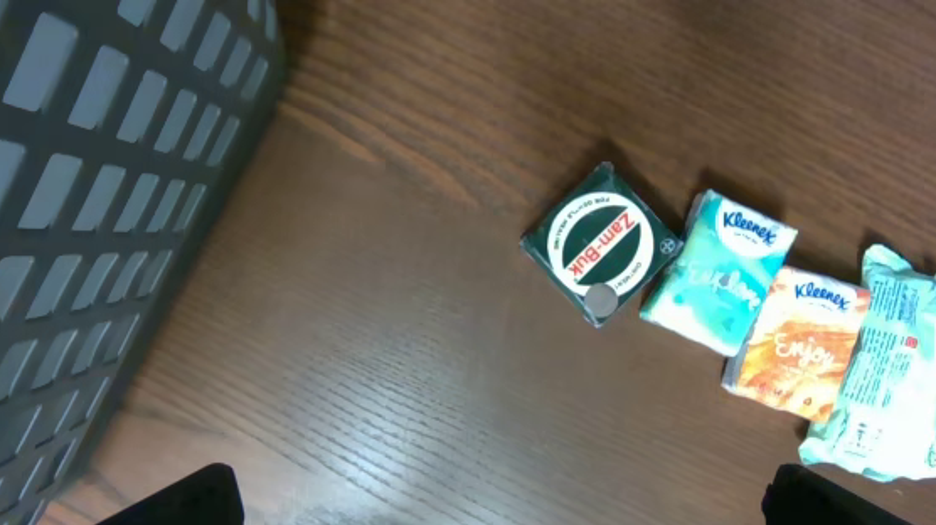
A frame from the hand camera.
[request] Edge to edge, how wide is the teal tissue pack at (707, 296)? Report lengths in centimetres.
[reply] 4.9 centimetres
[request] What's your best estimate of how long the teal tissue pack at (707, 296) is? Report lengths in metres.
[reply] 0.073 metres
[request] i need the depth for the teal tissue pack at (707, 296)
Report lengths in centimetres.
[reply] 28.0 centimetres
